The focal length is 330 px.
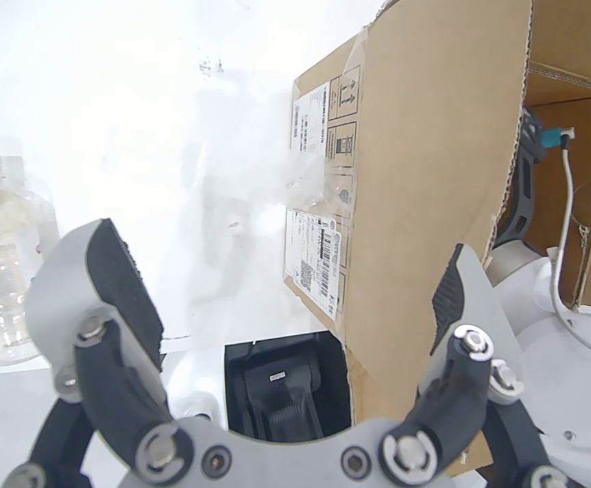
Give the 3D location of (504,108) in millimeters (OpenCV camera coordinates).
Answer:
(83, -53, 125)

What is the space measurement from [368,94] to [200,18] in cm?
21.8

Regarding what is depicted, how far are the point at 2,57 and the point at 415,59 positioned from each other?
348 millimetres

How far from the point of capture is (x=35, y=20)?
26.7cm

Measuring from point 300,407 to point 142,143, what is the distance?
31.21 inches

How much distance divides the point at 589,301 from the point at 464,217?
12.21 inches

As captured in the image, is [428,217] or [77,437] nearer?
[77,437]

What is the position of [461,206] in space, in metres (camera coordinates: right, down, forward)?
(0.075, -0.017, 0.148)

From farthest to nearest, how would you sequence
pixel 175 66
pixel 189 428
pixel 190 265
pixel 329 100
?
pixel 190 265, pixel 175 66, pixel 329 100, pixel 189 428

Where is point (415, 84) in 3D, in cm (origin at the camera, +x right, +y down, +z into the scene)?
(6.3, -8.5, 16.9)

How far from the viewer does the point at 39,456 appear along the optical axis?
7.0 cm

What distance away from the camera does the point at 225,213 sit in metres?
0.367

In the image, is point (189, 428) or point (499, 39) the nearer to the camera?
point (189, 428)

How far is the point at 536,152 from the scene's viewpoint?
9.53 inches

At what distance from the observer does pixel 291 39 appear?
0.347 m

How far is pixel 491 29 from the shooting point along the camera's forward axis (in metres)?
0.125

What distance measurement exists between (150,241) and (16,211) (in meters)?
0.125

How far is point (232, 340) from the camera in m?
0.405

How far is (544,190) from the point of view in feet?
1.239

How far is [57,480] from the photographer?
0.066 m

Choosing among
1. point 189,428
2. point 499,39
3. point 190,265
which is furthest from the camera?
point 190,265

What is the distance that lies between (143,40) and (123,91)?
5.4 cm

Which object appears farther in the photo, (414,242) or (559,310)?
(559,310)
